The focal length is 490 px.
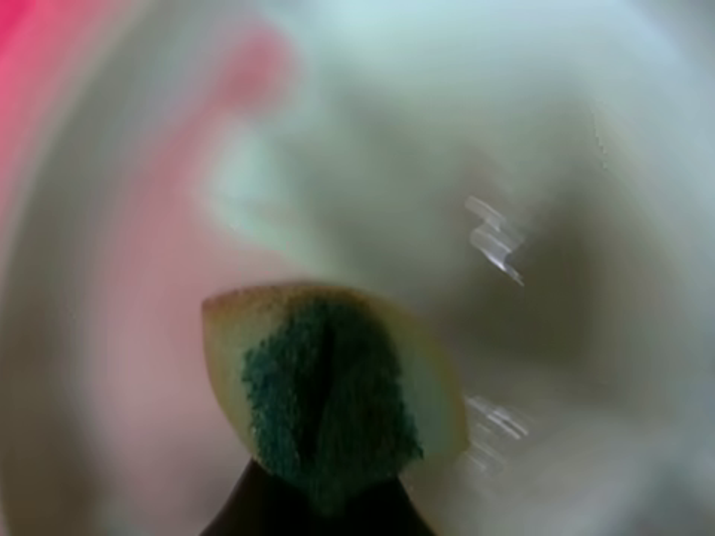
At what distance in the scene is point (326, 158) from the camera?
0.090 metres

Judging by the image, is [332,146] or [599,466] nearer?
[332,146]

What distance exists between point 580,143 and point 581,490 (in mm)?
81

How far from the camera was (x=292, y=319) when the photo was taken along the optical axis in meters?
0.084

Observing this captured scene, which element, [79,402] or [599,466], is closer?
[79,402]

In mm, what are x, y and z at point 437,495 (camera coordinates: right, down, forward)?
(18, 51, 109)

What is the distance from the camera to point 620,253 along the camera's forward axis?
0.117 m

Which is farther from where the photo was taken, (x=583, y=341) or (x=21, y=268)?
(x=583, y=341)

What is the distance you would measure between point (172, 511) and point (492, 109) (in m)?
0.102

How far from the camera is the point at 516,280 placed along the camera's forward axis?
0.110 metres

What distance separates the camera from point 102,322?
0.266ft

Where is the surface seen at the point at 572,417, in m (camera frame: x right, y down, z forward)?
(0.052, 0.036, 0.120)

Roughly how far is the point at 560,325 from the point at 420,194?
0.048 meters

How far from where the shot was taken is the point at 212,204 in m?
0.085

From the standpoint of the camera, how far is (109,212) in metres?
0.079

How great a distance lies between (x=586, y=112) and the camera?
4.17 inches

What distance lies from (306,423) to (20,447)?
0.051 meters

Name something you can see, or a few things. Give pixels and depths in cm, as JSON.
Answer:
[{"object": "yellow-green sponge", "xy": [329, 378], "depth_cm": 7.8}]
